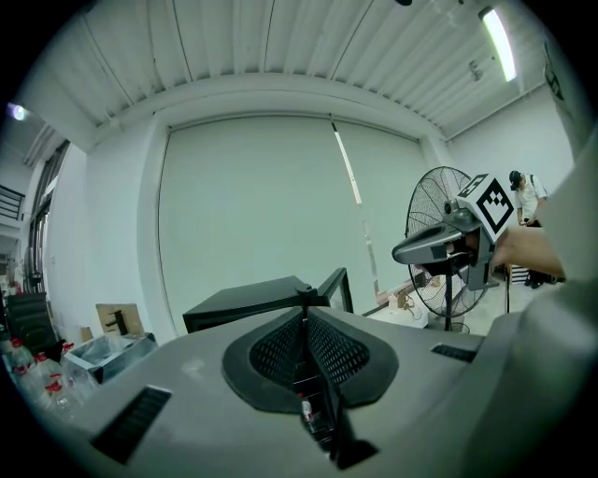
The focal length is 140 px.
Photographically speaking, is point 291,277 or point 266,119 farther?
point 266,119

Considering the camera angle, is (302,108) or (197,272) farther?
(302,108)

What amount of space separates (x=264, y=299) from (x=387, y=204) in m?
1.488

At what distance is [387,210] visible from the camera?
1323 millimetres

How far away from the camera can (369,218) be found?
49.15 inches

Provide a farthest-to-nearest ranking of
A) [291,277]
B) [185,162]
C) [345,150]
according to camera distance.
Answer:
[345,150], [185,162], [291,277]

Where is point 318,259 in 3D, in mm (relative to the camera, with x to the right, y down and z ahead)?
(133, 162, 1083)

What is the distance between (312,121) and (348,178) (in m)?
0.734

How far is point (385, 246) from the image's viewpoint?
126.7 centimetres

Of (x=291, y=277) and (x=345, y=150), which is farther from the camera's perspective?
(x=345, y=150)

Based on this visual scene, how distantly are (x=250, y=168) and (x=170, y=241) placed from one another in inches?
33.15

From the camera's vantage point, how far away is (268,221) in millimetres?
1021

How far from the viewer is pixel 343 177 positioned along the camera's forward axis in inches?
48.26

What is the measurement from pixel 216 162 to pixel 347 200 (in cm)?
116.1

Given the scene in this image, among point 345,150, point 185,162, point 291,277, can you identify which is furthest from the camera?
point 345,150

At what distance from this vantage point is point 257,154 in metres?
1.053

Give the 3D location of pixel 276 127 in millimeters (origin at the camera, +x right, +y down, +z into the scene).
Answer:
(-236, -1053, 1122)

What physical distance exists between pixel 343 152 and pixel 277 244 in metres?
1.118

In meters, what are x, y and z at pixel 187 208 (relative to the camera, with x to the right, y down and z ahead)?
(-0.860, -0.226, 0.887)

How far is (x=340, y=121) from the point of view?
1.324m

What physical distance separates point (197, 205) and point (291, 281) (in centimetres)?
92.1

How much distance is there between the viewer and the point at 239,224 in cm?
97.1

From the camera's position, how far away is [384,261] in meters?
1.246
